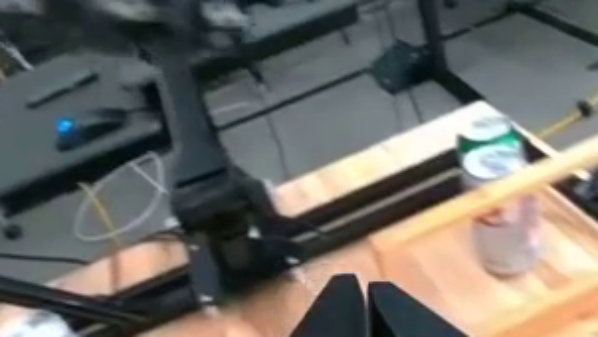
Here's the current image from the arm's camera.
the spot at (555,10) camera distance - 3.1 m.
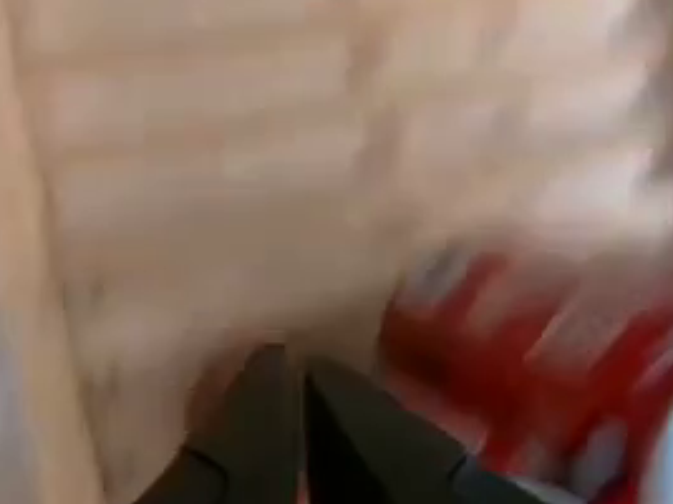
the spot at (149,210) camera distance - 0.2 m.
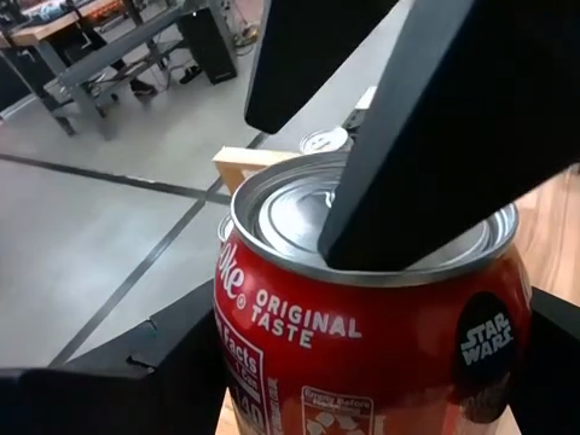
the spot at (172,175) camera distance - 2.5 m.
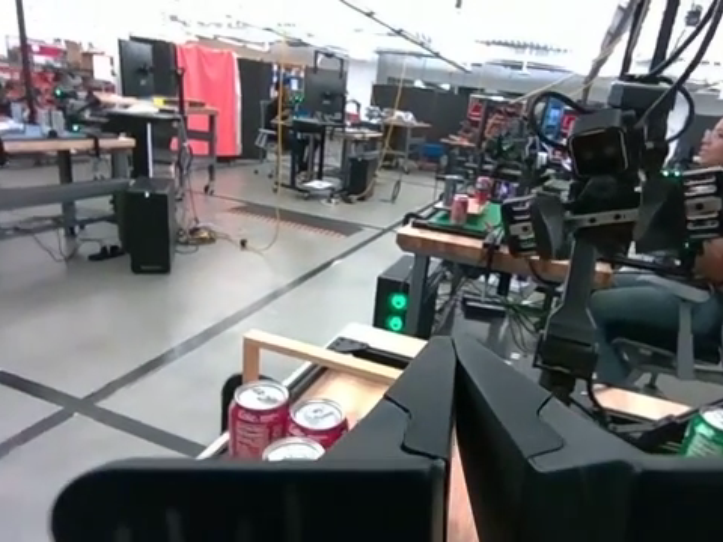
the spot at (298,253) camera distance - 4.2 m.
